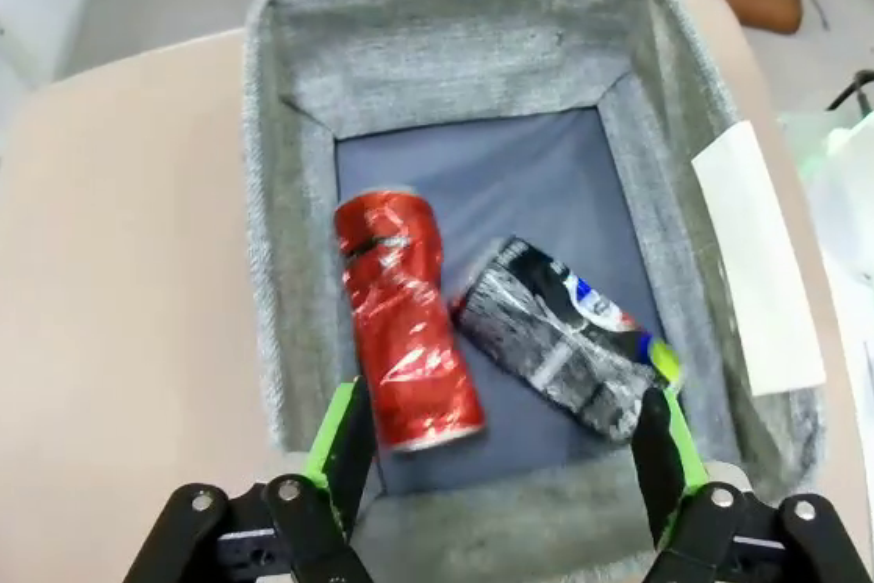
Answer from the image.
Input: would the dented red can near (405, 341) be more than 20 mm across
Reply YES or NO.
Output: YES.
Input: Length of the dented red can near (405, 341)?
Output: 121 mm.
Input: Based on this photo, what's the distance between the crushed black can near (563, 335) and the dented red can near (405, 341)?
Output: 71 mm.
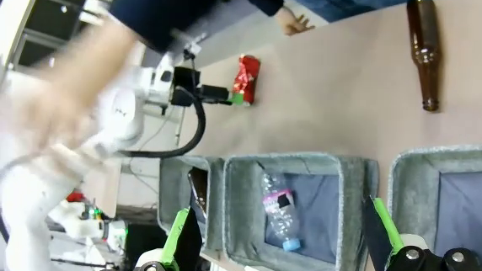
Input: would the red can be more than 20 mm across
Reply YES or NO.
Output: YES.
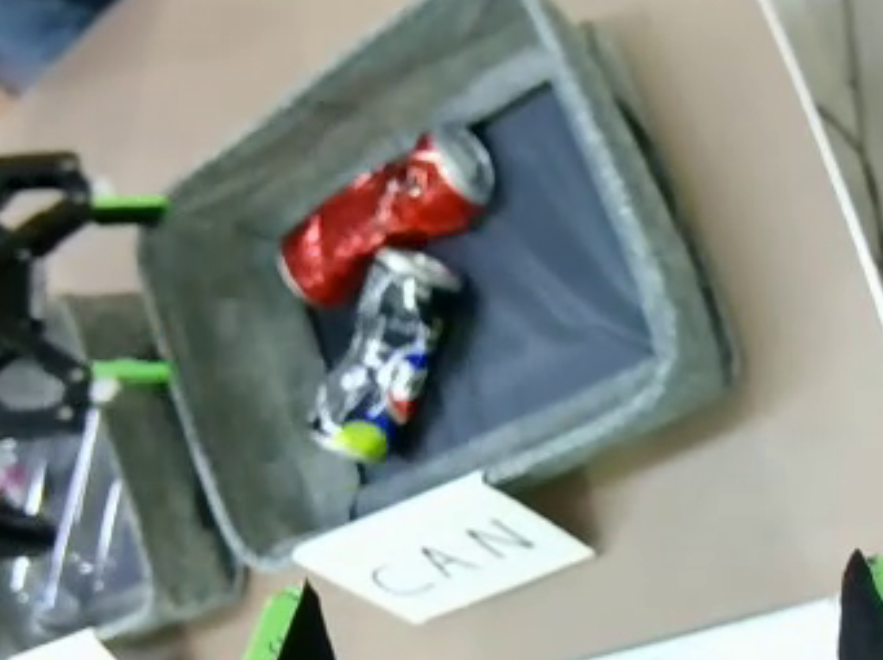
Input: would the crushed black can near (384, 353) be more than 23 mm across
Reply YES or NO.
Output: YES.
